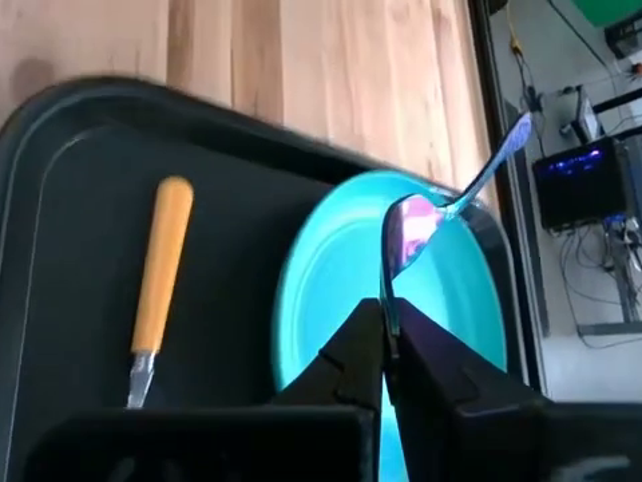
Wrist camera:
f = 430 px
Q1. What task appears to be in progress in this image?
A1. A gripper appears to be moving a metal spoon over a dish on a tray.

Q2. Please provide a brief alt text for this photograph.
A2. Gripper holding a spoon above a turquoise plate

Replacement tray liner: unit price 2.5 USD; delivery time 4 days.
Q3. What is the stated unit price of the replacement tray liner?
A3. 2.5 USD

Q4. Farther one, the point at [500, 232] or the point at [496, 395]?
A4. the point at [500, 232]

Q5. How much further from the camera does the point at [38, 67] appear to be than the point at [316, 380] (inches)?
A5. 6.4 inches

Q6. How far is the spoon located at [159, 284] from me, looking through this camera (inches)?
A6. 9.3 inches

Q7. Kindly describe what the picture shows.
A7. A black gripper holds a shiny metal spoon over a turquoise plate on a black tray, beside a wooden-handled utensil, with a wooden surface and electronic equipment in the background.

